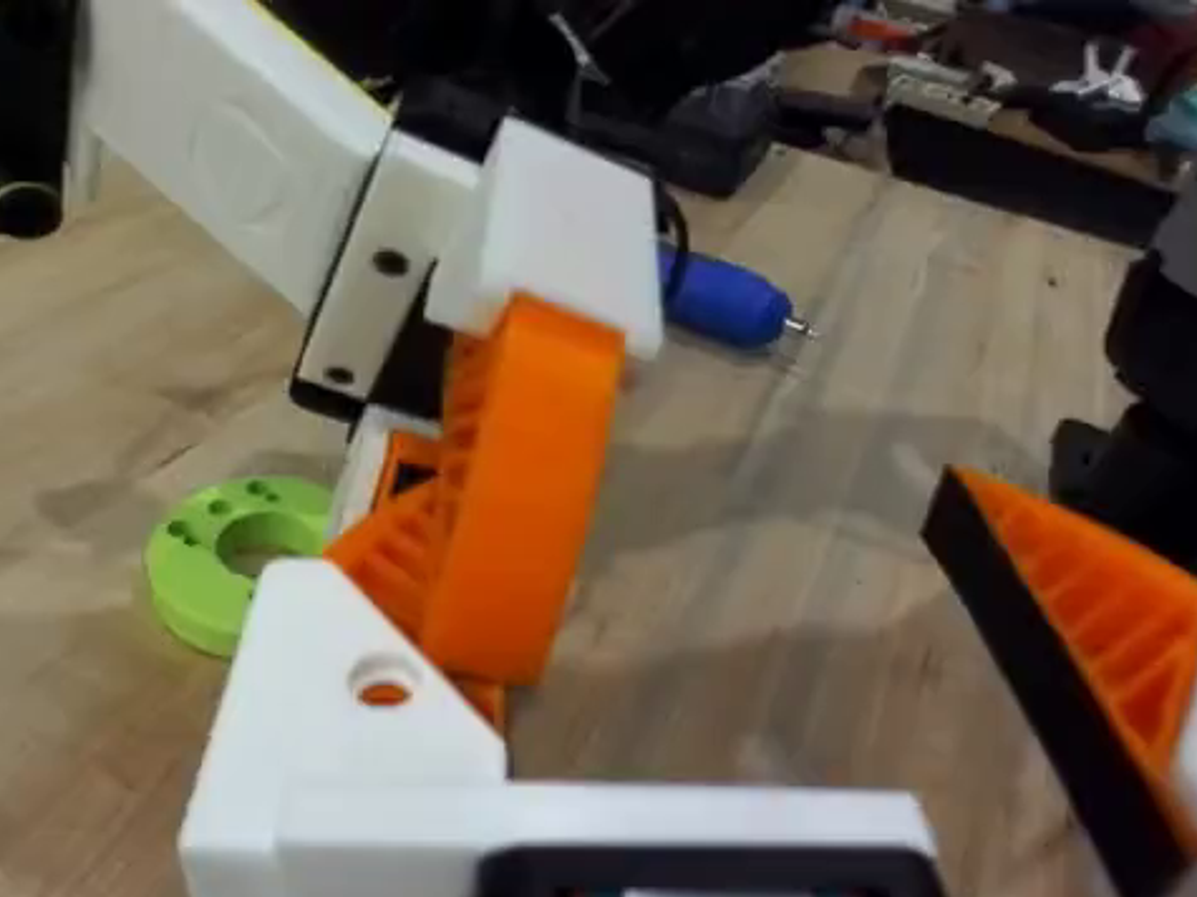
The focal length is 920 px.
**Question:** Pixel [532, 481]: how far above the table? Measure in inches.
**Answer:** 8.1

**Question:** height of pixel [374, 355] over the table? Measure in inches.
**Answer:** 6.3

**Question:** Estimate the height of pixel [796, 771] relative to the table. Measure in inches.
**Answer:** 0.0

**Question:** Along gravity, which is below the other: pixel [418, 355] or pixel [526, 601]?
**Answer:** pixel [418, 355]

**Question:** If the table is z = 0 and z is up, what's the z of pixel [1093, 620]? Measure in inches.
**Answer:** 8.5

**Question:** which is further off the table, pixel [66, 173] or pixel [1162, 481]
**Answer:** pixel [66, 173]

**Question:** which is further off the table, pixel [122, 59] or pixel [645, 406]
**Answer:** pixel [122, 59]

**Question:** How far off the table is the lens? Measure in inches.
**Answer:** 11.1

